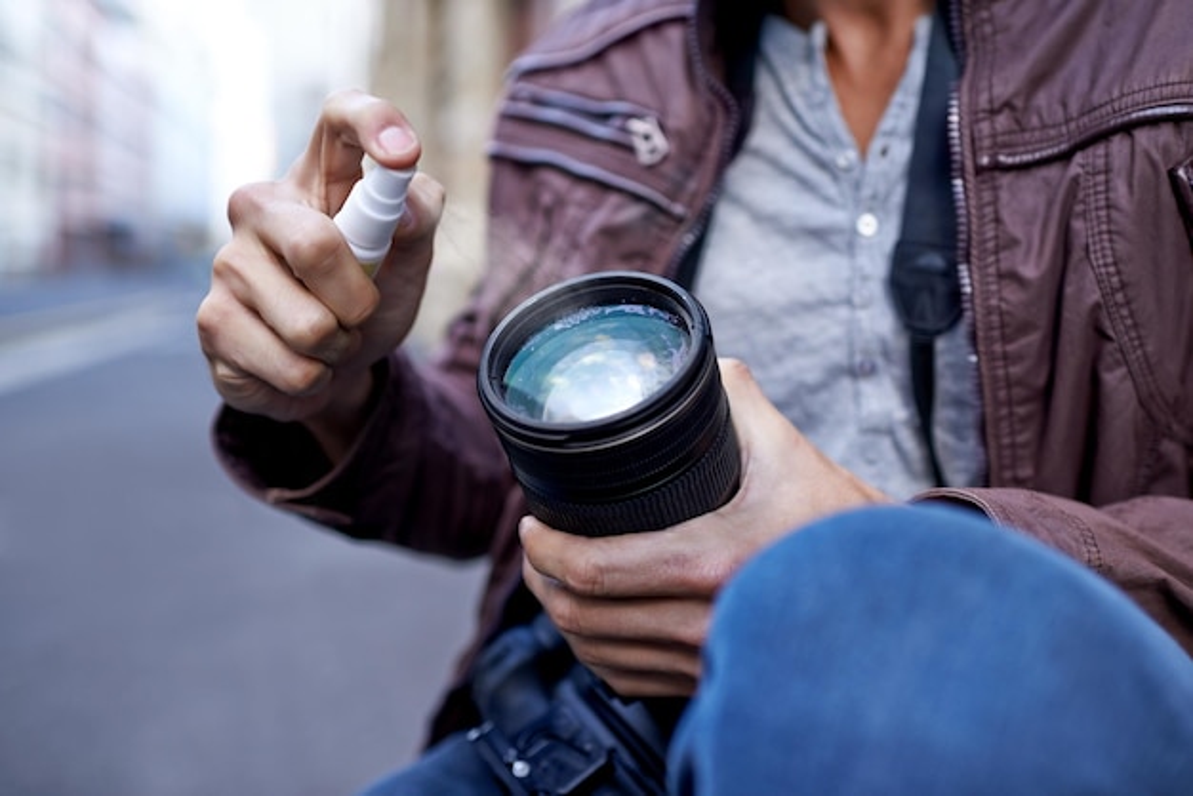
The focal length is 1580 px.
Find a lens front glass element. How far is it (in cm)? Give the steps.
Location: (595, 362)
Edge pixels: (505, 395), (687, 334)
Size in pixels = √((687 - 505)² + (395 - 334)²) = 192 px
Physical size ≈ 7.5 cm
Distance from the camera = focal length · physical size / size in pixels = 1580 · 7.5 / 192 = 61.7 cm
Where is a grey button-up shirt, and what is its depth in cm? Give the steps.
Location: (829, 273)
Edge pixels: (768, 18), (890, 494)
Size in pixels = √((890 - 768)² + (494 - 18)²) = 491 px
Physical size ≈ 25.3 cm
Distance from the camera = focal length · physical size / size in pixels = 1580 · 25.3 / 491 = 81.4 cm
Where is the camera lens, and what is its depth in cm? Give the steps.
Location: (612, 404)
Edge pixels: (545, 290), (679, 520)
Size in pixels = √((679 - 545)² + (520 - 290)²) = 266 px
Physical size ≈ 10.0 cm
Distance from the camera = focal length · physical size / size in pixels = 1580 · 10.0 / 266 = 59.4 cm
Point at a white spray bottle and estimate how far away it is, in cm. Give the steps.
Location: (374, 214)
Edge pixels: (361, 265), (387, 170)
Size in pixels = √((387 - 361)² + (265 - 170)²) = 98 px
Physical size ≈ 4.0 cm
Distance from the camera = focal length · physical size / size in pixels = 1580 · 4.0 / 98 = 64.5 cm
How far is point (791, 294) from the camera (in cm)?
81.4
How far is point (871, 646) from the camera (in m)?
0.450
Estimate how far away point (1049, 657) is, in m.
0.448
